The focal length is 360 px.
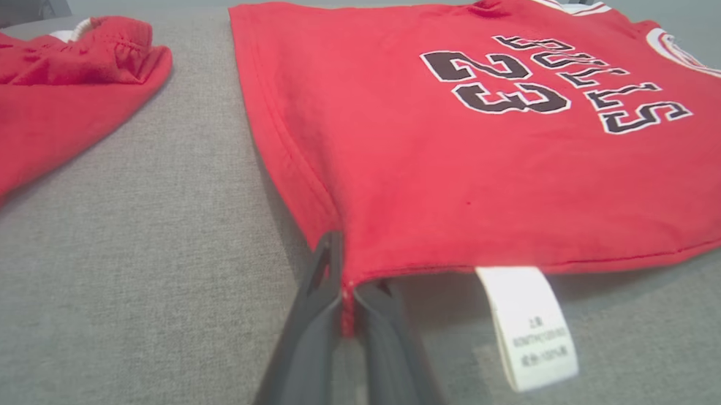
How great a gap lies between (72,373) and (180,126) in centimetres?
13.4

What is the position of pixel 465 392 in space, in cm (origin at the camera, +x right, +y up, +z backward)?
(4.0, -7.4, -14.3)

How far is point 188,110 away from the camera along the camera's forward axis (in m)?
0.218

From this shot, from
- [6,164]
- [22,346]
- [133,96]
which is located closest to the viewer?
[22,346]

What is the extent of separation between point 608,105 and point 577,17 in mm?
179

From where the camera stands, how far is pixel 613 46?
11.80 inches

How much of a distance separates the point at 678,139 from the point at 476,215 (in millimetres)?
168

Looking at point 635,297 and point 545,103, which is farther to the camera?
point 545,103

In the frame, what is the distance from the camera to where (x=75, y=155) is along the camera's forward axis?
7.27 inches

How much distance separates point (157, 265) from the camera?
155 mm

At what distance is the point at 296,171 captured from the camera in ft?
0.548

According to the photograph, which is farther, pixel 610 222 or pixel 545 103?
pixel 545 103

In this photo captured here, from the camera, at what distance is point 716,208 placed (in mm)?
179

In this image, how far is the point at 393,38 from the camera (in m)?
0.273

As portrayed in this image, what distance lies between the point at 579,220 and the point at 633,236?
25 mm

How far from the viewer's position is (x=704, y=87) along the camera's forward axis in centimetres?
26.1

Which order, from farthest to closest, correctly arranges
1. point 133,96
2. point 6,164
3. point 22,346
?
point 133,96
point 6,164
point 22,346

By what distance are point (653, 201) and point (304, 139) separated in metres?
0.172

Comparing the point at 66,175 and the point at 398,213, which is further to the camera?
the point at 66,175

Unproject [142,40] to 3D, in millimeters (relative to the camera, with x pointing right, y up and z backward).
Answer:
(-135, 100, -213)

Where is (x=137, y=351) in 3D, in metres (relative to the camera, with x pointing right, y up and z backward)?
(-0.085, -0.057, -0.136)

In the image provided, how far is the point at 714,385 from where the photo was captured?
158mm

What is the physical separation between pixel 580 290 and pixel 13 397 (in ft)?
0.767
